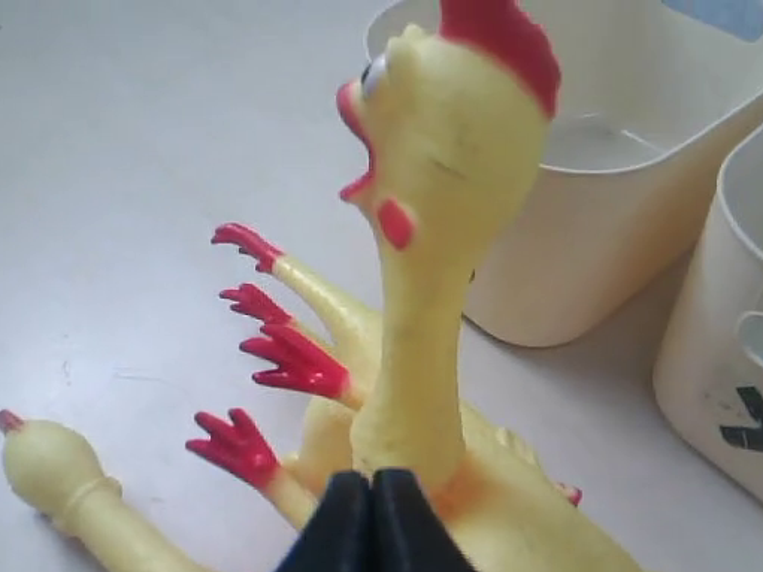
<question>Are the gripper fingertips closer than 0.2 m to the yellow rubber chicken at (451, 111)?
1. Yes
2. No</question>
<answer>1.</answer>
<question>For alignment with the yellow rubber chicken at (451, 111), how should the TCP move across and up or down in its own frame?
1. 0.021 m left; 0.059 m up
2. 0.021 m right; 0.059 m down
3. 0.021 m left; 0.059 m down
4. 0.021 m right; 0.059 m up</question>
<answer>4.</answer>
